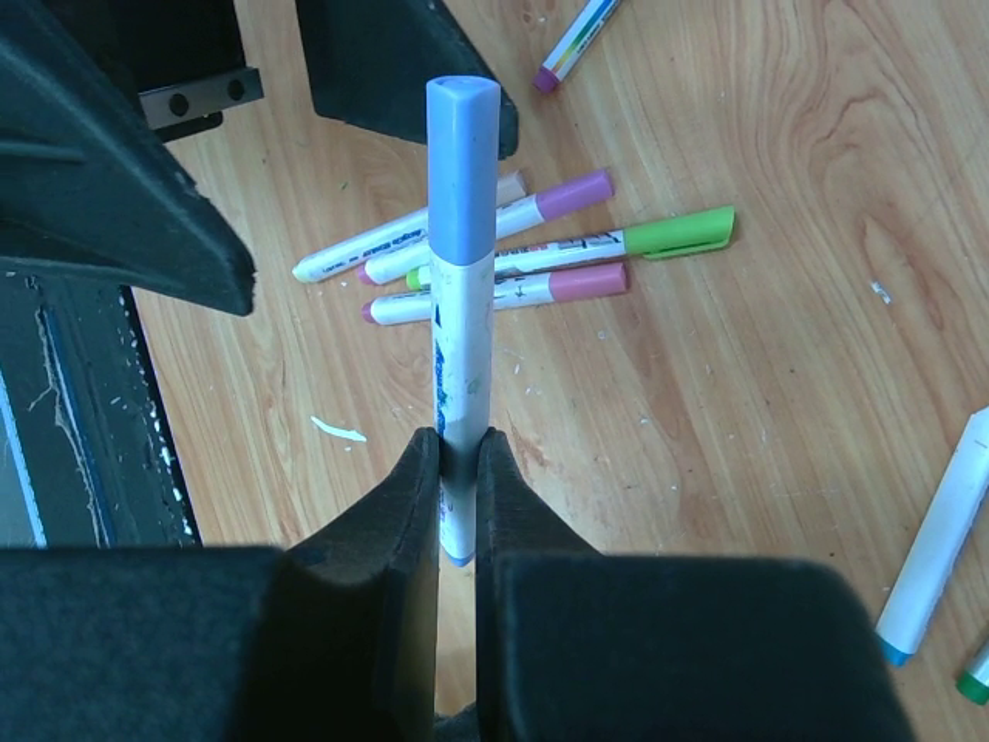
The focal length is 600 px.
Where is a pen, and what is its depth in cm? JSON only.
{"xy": [550, 204], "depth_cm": 25.1}
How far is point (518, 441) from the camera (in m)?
0.269
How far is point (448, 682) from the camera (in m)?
0.282
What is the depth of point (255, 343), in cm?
32.1
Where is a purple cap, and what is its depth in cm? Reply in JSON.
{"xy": [584, 192], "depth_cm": 24.6}
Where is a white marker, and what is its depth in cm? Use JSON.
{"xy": [921, 580], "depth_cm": 20.7}
